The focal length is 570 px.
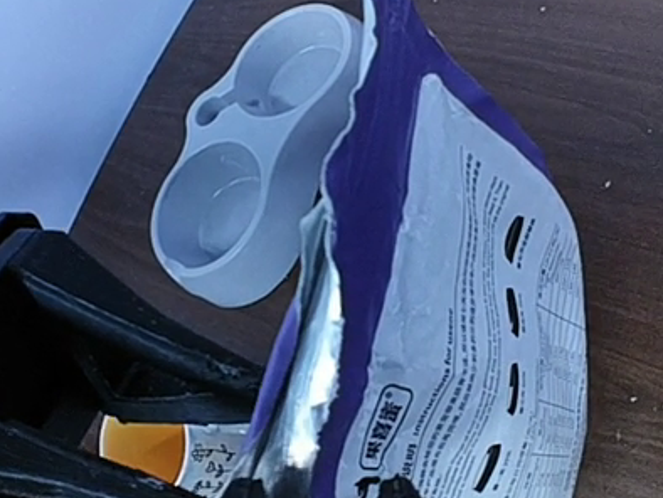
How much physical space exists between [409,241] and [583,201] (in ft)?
0.945

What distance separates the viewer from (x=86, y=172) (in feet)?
2.427

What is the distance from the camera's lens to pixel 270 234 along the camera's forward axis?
0.467 metres

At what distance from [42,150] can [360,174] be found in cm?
68.8

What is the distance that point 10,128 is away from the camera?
0.635 metres

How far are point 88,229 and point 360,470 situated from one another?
2.019ft

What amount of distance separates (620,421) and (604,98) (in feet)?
0.783

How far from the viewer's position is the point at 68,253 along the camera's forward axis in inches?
5.71

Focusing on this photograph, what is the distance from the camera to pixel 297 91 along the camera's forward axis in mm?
549

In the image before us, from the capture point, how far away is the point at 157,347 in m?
0.134

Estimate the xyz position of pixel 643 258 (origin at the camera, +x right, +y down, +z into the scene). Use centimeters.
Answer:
(21.2, 1.0, 34.9)

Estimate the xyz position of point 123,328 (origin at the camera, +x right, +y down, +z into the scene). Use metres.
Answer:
(-0.051, 0.021, 0.135)

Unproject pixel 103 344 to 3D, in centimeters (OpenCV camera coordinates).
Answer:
(-6.4, 2.8, 15.2)

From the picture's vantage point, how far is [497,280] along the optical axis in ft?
0.617

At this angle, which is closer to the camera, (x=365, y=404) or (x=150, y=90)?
(x=365, y=404)

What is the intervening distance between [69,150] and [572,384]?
688 millimetres

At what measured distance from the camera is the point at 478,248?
0.179 m

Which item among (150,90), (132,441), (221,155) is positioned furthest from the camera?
(150,90)

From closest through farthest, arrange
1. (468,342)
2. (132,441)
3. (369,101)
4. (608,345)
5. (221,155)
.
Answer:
(369,101) → (468,342) → (608,345) → (132,441) → (221,155)

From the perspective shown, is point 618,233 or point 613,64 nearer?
point 618,233

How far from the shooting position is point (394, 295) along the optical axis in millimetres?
140

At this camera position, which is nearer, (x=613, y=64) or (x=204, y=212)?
(x=613, y=64)

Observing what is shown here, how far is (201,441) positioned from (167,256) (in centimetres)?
20.8
